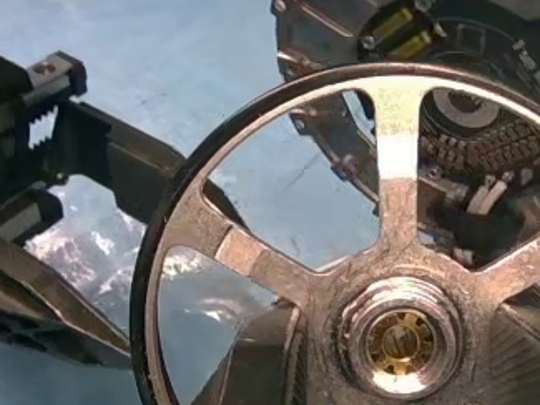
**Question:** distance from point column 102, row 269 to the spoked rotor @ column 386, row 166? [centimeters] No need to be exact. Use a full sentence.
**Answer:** From point column 102, row 269 to the spoked rotor @ column 386, row 166 it is 19 cm.

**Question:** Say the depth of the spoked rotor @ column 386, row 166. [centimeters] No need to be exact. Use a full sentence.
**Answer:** Seen from the camera, the spoked rotor @ column 386, row 166 lies at a depth of 10 cm.

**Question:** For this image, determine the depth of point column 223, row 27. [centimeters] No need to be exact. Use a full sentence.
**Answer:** From the lens, point column 223, row 27 is about 40 cm away.

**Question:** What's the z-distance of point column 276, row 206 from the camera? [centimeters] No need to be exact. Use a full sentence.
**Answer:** The camera is separated from point column 276, row 206 by 26 cm.

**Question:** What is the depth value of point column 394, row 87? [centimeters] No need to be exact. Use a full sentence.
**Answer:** The camera sees point column 394, row 87 at a depth of 10 cm.

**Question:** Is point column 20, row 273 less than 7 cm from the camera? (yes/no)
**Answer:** No

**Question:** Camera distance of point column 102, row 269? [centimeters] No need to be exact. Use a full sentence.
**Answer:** Point column 102, row 269 has a depth from the camera of 26 cm.

